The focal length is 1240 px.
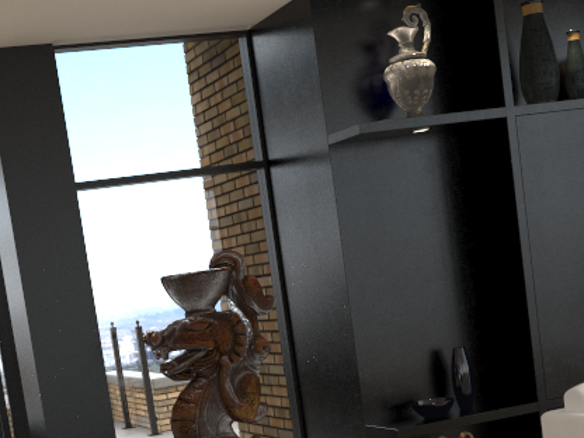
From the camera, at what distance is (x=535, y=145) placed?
6188mm

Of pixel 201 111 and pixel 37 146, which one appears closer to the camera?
pixel 37 146

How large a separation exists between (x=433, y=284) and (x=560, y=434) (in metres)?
1.60

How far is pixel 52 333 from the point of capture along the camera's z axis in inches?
248

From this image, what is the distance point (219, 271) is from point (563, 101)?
6.05 feet

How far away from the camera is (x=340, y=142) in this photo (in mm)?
6126

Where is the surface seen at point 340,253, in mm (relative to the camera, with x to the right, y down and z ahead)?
(236, 170, 6161)

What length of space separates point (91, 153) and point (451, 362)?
7.06 feet

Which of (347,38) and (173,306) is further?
(173,306)

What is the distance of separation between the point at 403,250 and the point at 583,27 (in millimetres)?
1540

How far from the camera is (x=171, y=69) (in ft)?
22.3

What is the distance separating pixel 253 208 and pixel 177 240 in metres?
0.47

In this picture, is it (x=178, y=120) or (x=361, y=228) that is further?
(x=178, y=120)

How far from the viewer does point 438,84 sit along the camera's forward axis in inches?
252

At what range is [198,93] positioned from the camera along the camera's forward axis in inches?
269

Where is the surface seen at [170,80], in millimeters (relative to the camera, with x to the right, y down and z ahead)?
(-648, -719, 6790)

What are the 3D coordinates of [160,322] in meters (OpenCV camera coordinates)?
(-0.70, 0.55, 6.65)

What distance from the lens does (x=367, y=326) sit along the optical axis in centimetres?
615

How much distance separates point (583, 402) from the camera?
15.8ft

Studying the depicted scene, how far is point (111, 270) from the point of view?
21.6 ft

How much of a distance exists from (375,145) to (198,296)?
113cm
